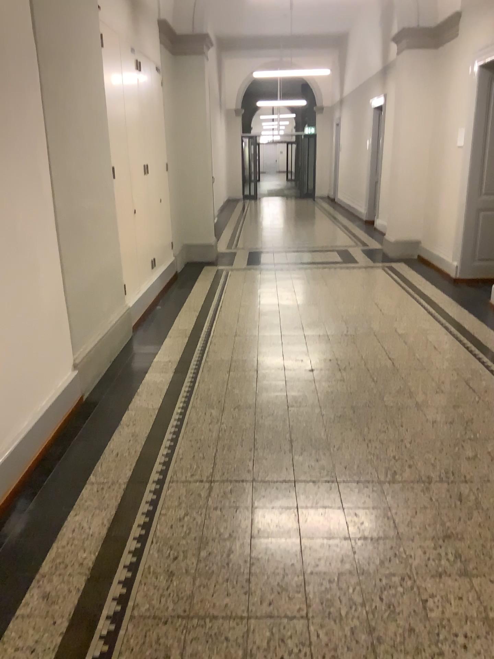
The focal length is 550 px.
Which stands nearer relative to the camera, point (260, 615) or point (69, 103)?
point (260, 615)

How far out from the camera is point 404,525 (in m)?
2.32

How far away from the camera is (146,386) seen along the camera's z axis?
3846 mm

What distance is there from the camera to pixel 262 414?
11.1 feet

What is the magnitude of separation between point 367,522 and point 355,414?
106 centimetres

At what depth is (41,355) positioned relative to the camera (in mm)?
2959

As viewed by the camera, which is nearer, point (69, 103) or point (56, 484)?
point (56, 484)

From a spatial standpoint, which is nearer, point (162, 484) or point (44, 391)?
point (162, 484)

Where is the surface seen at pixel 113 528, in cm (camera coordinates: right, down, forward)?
(-57, 88, 234)

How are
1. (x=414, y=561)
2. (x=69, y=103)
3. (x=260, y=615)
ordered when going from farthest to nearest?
1. (x=69, y=103)
2. (x=414, y=561)
3. (x=260, y=615)

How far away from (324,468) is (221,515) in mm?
622

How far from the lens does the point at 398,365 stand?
4098 mm

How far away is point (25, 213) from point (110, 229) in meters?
1.61

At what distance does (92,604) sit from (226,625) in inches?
19.1

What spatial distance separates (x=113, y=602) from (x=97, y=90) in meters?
3.55

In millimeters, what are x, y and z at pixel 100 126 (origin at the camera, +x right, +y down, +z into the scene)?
(-1099, -1479, 4129)

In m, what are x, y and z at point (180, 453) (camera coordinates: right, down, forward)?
(-0.35, 0.70, 2.94)

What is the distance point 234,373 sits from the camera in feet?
13.3

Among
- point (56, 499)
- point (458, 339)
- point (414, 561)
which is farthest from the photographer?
point (458, 339)

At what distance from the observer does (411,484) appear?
2.61 meters

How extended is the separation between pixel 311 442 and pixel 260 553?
3.11 feet

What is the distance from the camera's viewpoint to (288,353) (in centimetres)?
442

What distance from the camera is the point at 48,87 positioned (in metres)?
3.10
